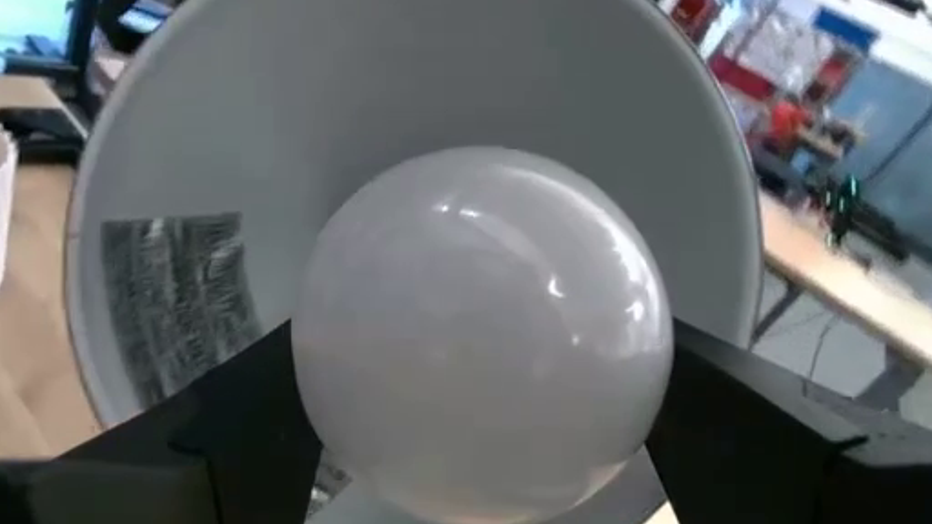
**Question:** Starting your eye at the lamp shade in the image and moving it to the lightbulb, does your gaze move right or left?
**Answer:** right

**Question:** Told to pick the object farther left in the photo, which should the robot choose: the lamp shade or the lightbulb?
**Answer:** the lamp shade

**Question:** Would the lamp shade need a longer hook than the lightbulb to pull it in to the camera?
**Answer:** yes

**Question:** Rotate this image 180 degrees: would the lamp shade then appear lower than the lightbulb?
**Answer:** yes

